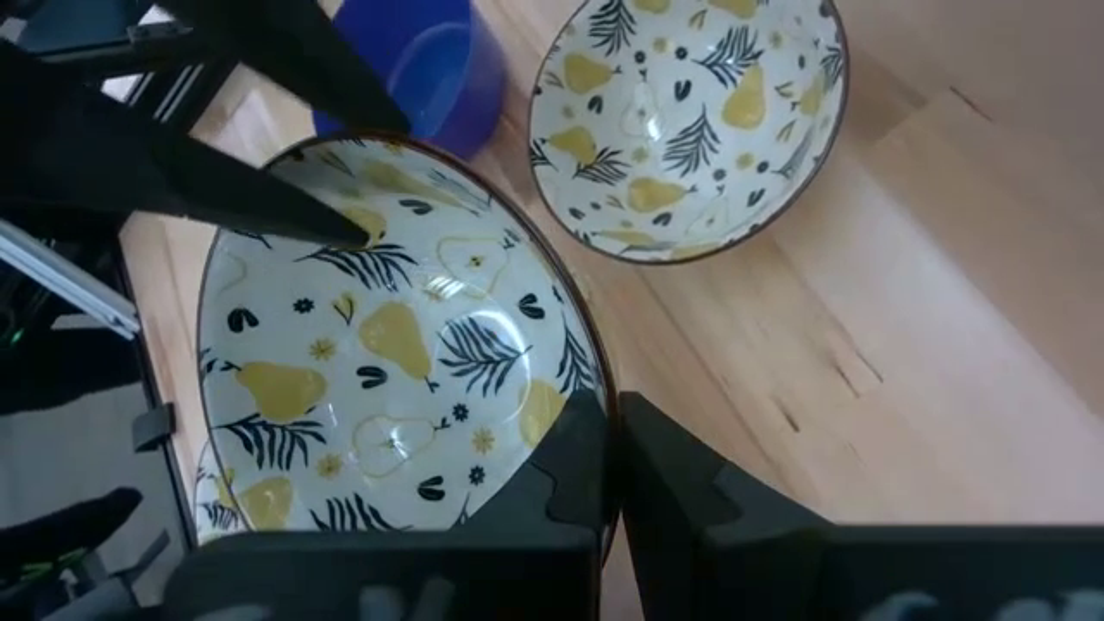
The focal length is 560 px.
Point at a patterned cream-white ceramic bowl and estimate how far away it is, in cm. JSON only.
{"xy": [692, 87], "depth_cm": 24.4}
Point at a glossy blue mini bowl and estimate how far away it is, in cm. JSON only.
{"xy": [423, 42], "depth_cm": 33.8}
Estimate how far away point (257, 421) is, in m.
0.155
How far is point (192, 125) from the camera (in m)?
0.475
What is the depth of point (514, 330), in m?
0.139
